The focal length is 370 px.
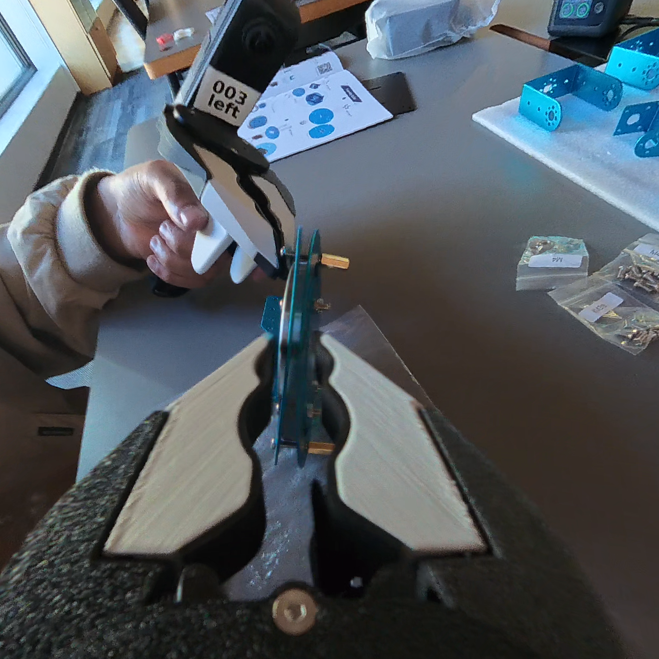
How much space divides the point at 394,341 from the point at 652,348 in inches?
5.72

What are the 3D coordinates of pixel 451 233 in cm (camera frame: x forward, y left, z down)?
(33.5, -9.9, -7.6)

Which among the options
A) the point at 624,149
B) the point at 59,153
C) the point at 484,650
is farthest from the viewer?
the point at 59,153

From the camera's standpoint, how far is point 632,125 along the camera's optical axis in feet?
1.21

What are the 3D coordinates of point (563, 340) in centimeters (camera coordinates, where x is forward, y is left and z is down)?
(24.7, -14.4, 1.0)

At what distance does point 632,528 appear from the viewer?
0.17 metres

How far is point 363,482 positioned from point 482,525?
22 mm

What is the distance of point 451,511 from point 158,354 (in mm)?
284

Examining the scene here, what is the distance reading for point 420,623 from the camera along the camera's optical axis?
0.05 m

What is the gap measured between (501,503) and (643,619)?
15.1cm

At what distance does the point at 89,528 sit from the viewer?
5.9 centimetres

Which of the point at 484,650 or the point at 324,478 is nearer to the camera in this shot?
the point at 484,650

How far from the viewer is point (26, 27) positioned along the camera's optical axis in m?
3.60

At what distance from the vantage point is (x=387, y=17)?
59.6cm

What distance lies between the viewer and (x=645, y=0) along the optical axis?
0.57 meters

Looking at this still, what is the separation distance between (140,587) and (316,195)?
407 millimetres

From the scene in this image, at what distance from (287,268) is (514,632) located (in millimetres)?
177

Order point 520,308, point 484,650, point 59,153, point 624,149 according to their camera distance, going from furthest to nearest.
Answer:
point 59,153 → point 624,149 → point 520,308 → point 484,650

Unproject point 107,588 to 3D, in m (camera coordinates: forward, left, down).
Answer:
(0.050, 0.035, 0.040)

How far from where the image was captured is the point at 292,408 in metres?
0.14

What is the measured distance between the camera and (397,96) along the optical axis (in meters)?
0.54

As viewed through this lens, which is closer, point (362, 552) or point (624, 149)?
point (362, 552)

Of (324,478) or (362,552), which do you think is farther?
(324,478)
